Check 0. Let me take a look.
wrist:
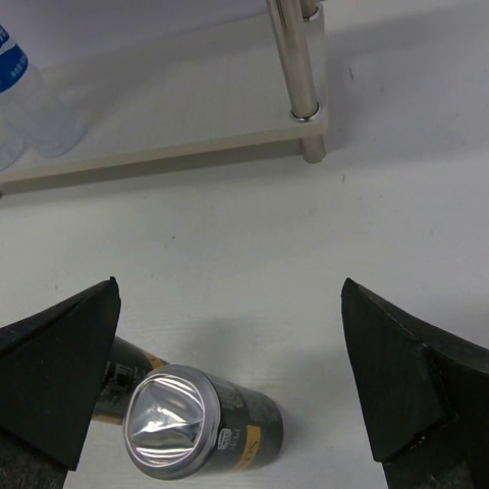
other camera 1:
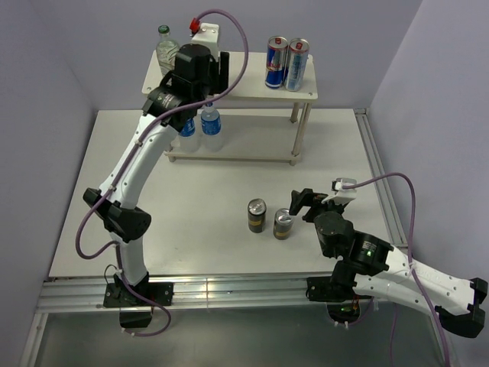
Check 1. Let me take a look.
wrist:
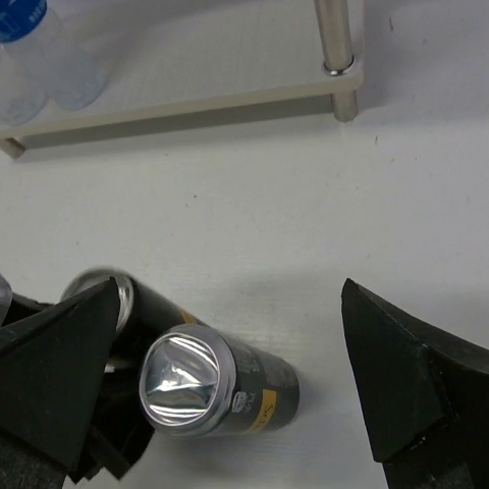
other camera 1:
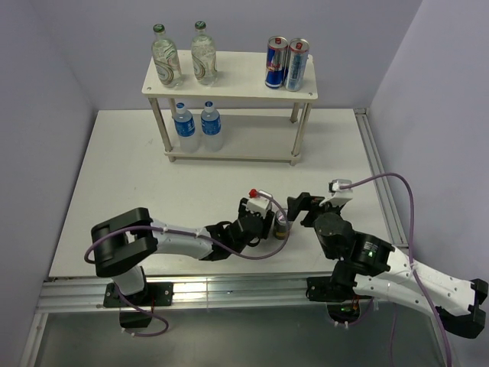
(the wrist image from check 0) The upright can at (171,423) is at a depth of 201 mm.
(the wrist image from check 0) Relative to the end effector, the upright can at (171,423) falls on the left.
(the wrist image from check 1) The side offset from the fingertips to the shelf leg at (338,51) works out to 84 mm to the right.
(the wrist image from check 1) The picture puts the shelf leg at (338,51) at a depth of 336 mm.
